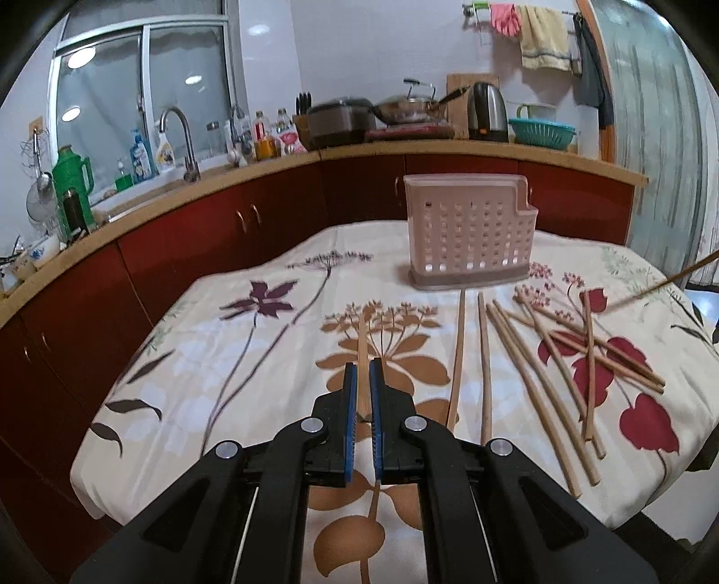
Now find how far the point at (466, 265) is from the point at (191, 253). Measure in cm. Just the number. 67.6
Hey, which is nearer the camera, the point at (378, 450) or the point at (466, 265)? point at (378, 450)
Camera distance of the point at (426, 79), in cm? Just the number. 100.6
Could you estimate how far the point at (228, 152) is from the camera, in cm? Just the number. 110.0
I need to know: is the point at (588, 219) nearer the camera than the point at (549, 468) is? no
